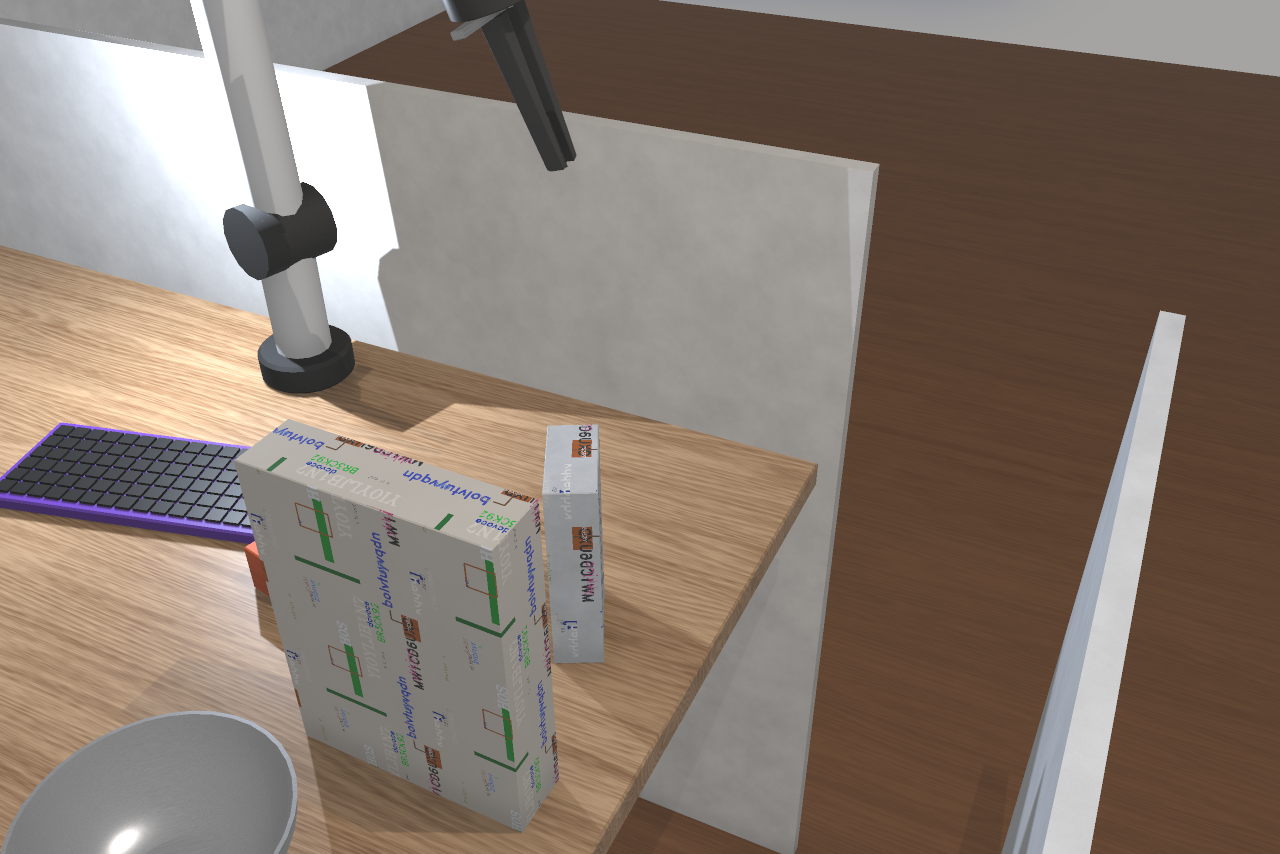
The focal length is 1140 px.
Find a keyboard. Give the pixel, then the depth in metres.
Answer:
(132,482), 1.132 metres

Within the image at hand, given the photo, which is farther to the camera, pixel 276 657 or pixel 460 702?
pixel 276 657

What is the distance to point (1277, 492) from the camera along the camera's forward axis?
230.8 centimetres

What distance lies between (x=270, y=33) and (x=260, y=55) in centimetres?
340.7

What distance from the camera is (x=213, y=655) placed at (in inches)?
37.93

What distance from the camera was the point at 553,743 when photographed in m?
0.83

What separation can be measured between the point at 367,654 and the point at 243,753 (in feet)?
0.42

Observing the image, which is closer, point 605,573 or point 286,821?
point 286,821

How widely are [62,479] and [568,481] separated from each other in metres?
0.59

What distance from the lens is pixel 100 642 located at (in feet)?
3.20

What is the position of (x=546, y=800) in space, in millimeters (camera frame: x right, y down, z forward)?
(-69, 275, 843)

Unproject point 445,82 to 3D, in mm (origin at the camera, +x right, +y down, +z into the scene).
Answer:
(-744, -1318, 4379)

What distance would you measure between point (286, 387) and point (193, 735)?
0.53 metres

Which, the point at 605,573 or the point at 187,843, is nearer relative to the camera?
the point at 187,843

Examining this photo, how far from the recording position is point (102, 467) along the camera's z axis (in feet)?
3.77

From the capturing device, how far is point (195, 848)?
2.650 ft

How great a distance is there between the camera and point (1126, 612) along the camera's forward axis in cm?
66.3

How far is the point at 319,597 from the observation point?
2.552 feet
